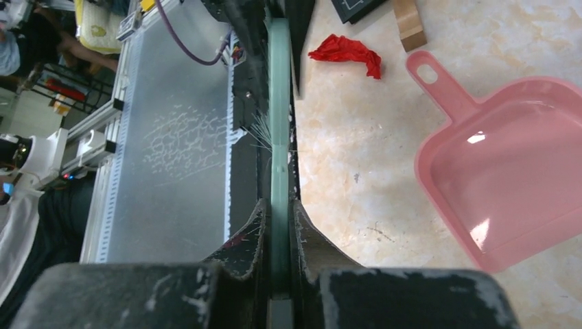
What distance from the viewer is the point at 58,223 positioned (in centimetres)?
83.1

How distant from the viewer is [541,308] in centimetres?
22.6

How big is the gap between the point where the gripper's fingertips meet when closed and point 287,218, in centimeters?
2.7

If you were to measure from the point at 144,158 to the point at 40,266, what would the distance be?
481 millimetres

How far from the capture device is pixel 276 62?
146 mm

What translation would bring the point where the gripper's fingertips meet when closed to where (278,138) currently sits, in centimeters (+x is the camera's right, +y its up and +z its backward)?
(-0.2, 3.4, 0.8)

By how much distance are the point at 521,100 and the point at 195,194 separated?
0.449m

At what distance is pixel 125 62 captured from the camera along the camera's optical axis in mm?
839

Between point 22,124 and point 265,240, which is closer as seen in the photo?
point 265,240

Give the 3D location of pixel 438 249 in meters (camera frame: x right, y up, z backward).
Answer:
(0.138, -0.078, -0.278)

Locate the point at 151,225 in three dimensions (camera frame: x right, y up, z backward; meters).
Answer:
(-0.257, -0.108, -0.543)

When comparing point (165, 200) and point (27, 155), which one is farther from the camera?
point (27, 155)

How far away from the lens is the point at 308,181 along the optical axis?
382mm

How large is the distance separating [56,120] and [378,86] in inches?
175.66

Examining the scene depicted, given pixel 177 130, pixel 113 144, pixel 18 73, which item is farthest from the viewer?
pixel 18 73

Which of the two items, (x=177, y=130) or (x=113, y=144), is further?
(x=113, y=144)

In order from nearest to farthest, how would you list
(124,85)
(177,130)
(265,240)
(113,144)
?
(265,240) → (177,130) → (113,144) → (124,85)

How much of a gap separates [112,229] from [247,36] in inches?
24.21

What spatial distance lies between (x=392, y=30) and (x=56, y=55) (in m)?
3.202

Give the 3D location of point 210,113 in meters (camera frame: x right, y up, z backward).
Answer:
(-0.146, 0.096, -0.535)

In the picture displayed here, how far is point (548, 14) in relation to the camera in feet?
0.913

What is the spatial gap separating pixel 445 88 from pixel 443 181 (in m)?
0.092

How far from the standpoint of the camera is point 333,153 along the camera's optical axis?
0.373 metres

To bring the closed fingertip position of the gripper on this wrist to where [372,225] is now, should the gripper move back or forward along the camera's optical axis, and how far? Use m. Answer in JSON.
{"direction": "forward", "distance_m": 0.171}

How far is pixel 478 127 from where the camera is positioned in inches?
11.24

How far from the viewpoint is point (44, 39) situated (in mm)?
2366

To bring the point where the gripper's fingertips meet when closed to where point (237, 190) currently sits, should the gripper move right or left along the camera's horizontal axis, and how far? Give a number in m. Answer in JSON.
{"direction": "left", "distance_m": 0.075}
